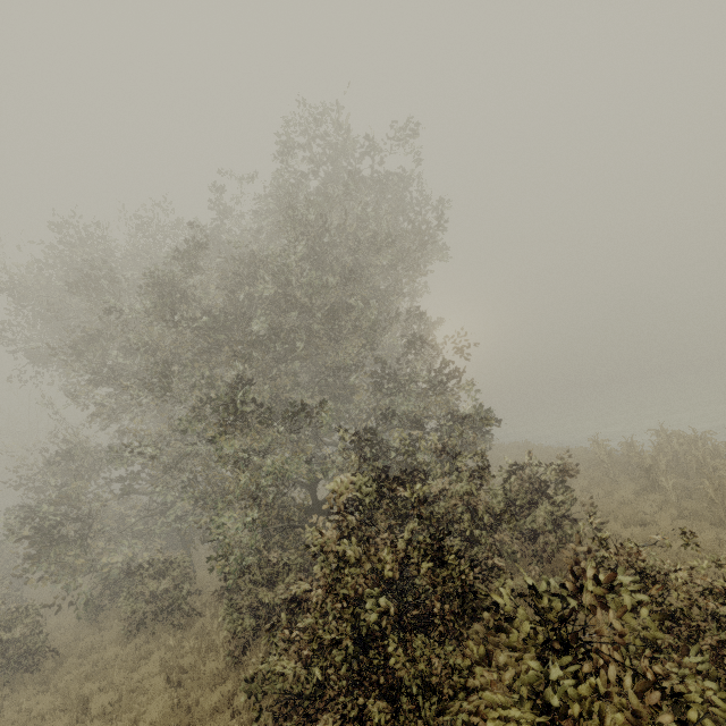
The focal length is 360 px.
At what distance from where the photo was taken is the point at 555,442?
2827 cm

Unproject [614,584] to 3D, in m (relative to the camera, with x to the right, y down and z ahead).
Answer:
(2.91, 2.57, 4.20)

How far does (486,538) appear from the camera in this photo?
710cm

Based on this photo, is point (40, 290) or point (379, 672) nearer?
point (379, 672)

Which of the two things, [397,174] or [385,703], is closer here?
[385,703]

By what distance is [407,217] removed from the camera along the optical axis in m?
14.3

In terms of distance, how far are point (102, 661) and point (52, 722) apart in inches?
72.1

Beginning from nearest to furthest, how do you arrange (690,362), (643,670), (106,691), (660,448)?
(643,670) → (106,691) → (660,448) → (690,362)

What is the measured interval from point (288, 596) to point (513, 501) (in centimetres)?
673

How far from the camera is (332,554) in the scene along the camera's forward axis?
554 cm

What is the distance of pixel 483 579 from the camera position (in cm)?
705

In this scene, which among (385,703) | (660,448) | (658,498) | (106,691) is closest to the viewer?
(385,703)

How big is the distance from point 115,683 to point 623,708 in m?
12.4

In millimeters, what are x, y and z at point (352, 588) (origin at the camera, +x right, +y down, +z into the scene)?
(-129, 2702, 4355)

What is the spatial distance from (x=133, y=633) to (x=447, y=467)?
12209 mm

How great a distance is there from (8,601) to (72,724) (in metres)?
12.0

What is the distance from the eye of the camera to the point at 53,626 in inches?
547

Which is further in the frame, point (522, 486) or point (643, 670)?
point (522, 486)

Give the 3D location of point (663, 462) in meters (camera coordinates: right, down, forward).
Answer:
(11.71, 3.87, 14.16)

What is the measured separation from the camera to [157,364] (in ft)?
32.1

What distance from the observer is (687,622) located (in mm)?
4875
